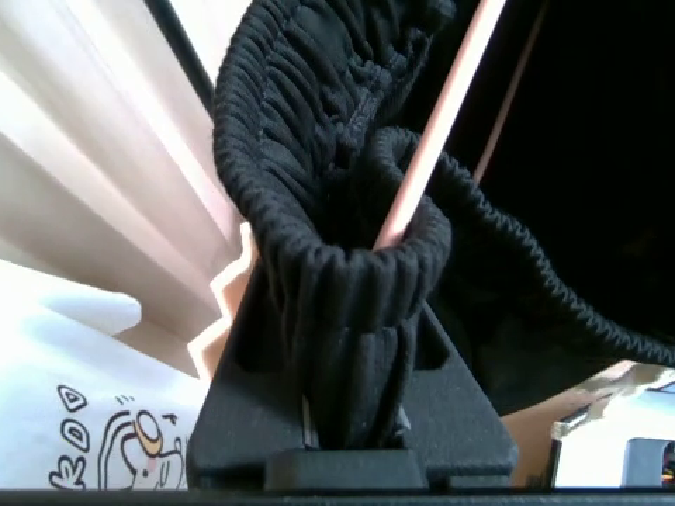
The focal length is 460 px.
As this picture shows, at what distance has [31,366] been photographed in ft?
1.259

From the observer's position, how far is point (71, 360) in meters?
0.436

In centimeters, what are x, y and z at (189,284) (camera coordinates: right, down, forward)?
(-35.1, 7.5, 105.3)

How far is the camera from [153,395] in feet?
1.802

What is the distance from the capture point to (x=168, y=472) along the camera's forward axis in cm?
51.9

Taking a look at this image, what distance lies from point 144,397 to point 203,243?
1.747ft

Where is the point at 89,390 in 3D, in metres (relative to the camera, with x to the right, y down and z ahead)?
(-0.253, 0.140, 0.442)

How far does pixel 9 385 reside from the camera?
34.9cm

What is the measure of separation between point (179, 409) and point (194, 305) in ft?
1.821

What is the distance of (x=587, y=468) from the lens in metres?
0.819

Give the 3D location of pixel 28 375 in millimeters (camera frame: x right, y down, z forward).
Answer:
(-271, 109, 374)

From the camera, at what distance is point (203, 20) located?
2.634 feet

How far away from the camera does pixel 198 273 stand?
106.3 centimetres

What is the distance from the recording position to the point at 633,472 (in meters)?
0.808
